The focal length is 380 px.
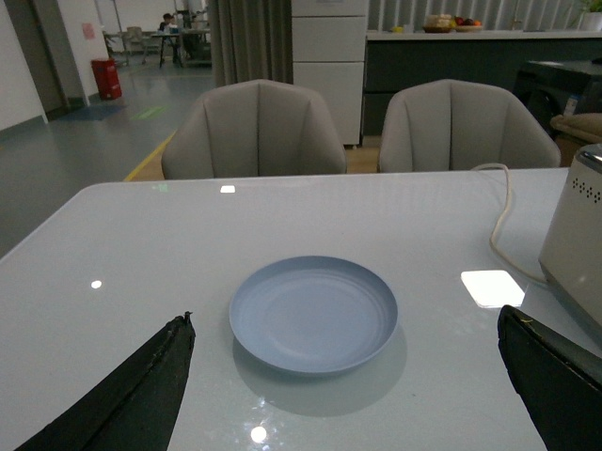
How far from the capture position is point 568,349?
82 millimetres

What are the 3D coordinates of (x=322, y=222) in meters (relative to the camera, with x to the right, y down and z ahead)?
(0.037, -0.015, 0.679)

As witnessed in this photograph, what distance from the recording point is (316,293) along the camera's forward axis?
0.503 metres

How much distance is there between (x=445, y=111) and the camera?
3.390 ft

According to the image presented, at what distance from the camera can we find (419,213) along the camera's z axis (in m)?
0.699

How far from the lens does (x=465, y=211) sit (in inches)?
27.64

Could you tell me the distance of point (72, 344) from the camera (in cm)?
43.6

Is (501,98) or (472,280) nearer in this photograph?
(472,280)

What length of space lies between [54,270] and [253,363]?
14.62 inches

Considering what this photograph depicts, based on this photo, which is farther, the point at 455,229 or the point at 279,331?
the point at 455,229

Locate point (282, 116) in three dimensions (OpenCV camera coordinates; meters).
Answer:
(-0.051, -0.309, 1.010)

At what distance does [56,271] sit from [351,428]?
0.486 meters

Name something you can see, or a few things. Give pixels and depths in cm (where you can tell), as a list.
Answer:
- plate [313, 312]: 47.0 cm
- white cord [499, 218]

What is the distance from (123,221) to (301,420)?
1.692ft

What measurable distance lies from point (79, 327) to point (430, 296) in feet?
1.465

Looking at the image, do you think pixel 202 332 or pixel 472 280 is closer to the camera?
pixel 202 332

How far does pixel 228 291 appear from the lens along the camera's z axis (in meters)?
0.510

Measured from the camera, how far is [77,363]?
411 millimetres
